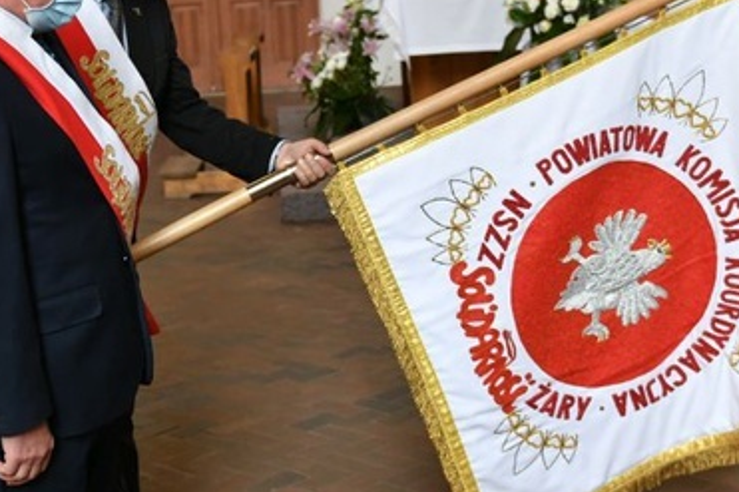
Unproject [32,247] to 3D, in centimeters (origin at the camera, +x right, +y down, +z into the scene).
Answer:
(-63, 0, 312)

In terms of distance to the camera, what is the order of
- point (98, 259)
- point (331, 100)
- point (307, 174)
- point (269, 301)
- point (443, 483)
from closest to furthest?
point (98, 259), point (307, 174), point (443, 483), point (269, 301), point (331, 100)

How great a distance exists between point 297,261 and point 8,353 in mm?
5327

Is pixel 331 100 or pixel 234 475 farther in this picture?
pixel 331 100

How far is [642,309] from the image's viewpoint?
13.6 feet

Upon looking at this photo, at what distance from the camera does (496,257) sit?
156 inches

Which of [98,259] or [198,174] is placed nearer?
[98,259]

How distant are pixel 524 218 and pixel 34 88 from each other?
1.35 metres

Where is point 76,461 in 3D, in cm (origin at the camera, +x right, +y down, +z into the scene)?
(-56, 41, 323)

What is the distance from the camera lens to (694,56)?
416 cm

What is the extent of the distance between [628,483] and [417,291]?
2.47 ft

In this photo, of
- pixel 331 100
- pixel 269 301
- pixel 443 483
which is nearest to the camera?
pixel 443 483

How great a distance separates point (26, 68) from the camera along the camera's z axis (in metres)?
3.11

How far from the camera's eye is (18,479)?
3.11m

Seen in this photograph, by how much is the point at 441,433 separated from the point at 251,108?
314 inches

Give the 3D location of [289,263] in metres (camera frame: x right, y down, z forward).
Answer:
(-0.39, 0.09, 8.28)

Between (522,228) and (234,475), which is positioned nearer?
(522,228)

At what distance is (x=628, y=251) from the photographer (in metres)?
4.12

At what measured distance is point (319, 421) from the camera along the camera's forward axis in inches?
225

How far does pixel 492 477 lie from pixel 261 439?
5.50ft

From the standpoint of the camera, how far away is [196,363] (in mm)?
6537

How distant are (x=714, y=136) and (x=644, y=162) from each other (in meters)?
0.20

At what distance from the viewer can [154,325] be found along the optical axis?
3.86 m
